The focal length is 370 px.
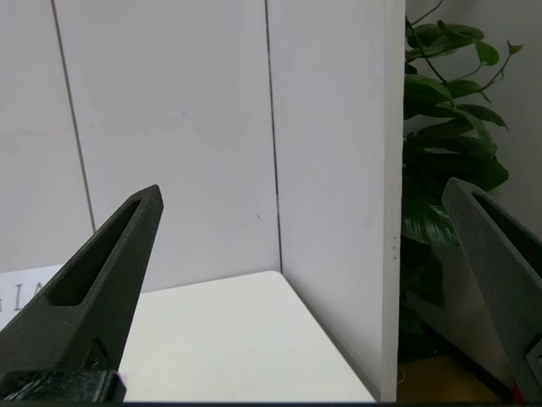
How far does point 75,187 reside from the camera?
0.744 meters

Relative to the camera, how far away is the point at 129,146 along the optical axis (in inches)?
29.69

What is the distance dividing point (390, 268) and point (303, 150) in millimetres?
285

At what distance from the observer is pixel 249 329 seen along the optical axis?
666 mm

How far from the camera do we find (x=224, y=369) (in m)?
0.565

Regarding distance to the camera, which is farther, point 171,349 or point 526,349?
point 171,349

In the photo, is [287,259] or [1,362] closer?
[1,362]

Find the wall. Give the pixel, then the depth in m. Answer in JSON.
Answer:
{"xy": [329, 142], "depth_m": 0.596}

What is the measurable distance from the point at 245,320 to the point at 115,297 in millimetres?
640

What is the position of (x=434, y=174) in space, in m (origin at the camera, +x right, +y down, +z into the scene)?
(0.395, -0.069, 0.883)

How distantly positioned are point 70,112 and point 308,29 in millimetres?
475

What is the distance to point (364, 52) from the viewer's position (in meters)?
0.477

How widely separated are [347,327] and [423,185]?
16.70 inches

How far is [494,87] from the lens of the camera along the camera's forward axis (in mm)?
1190

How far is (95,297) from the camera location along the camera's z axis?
0.258 ft

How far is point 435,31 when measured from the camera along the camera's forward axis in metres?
1.056

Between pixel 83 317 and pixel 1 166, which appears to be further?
pixel 1 166

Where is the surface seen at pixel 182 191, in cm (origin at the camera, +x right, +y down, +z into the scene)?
(-19.3, -2.5, 80.2)
